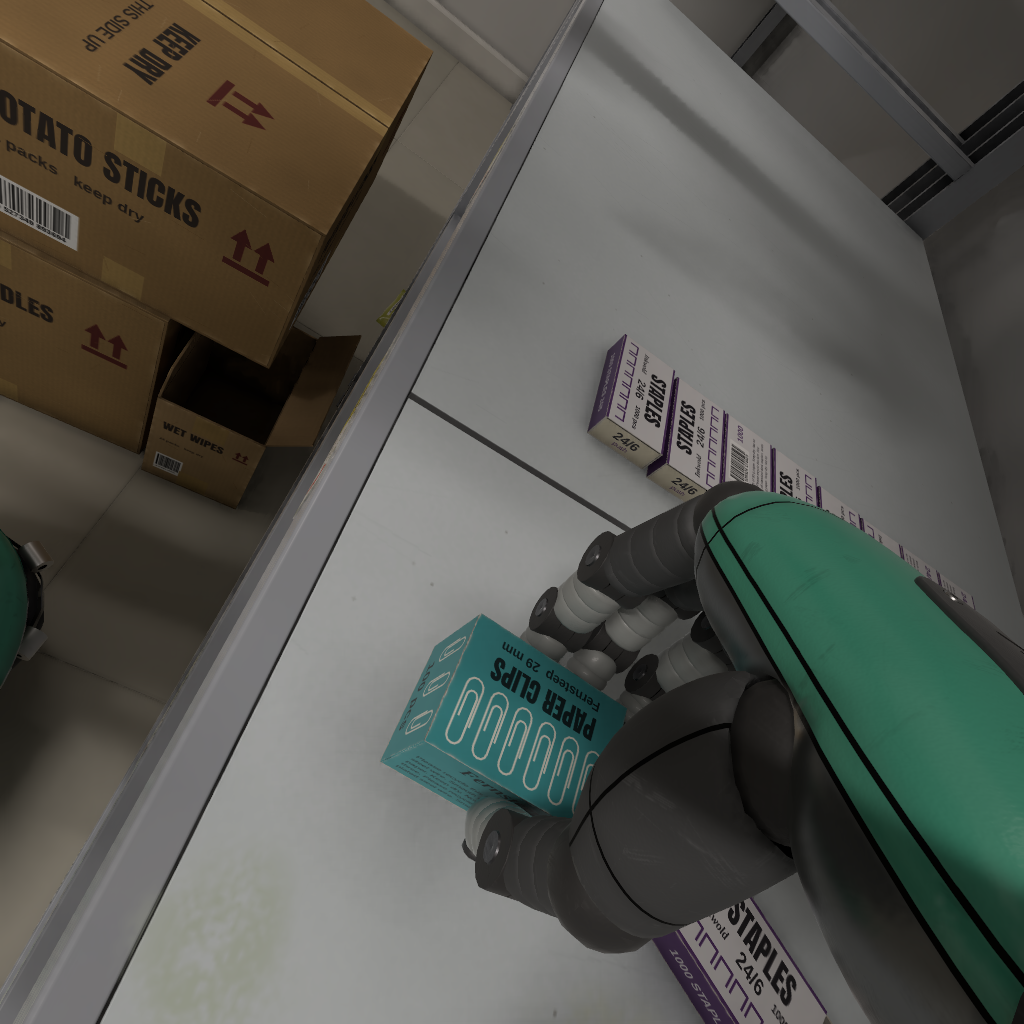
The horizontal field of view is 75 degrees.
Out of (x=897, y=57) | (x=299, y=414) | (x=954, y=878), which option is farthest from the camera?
(x=897, y=57)

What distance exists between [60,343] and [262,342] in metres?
0.307

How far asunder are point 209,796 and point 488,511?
14.6 cm

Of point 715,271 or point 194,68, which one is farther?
point 194,68

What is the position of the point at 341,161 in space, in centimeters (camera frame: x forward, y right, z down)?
(79.8, -20.3, -41.6)

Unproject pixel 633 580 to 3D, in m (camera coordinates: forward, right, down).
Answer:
(0.164, 0.030, 0.017)

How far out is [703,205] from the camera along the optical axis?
0.546m

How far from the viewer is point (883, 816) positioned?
71 mm

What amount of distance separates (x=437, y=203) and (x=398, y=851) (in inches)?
75.58

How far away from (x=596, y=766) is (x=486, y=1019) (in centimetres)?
14.2

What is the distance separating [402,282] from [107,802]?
4.073ft

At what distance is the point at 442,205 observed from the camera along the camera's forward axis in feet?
6.132

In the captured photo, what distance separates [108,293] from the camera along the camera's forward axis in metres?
0.845

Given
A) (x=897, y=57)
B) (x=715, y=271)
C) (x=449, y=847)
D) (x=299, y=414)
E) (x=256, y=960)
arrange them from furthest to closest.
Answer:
(x=897, y=57) → (x=299, y=414) → (x=715, y=271) → (x=449, y=847) → (x=256, y=960)

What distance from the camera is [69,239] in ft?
2.609

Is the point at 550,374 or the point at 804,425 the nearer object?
the point at 550,374

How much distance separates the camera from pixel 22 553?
83.3 cm

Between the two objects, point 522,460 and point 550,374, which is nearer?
point 522,460

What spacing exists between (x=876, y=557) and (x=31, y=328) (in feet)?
3.650

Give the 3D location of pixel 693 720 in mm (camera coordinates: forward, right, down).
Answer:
(95, 26, 30)

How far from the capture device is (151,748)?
0.506 m

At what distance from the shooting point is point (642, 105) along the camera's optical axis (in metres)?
0.571

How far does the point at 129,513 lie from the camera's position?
42.43 inches
